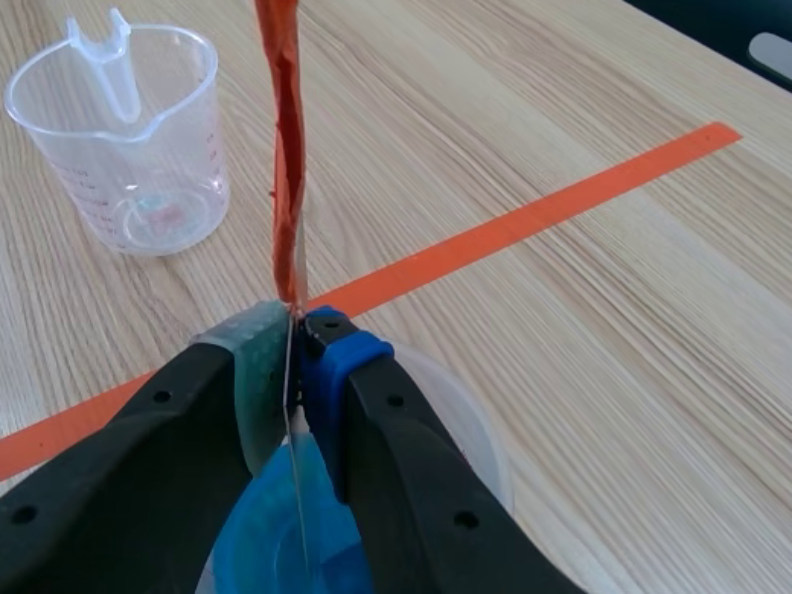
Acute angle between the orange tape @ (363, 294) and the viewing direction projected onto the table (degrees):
58
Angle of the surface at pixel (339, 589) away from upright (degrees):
85
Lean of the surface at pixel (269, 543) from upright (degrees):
64
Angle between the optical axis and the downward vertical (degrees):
38
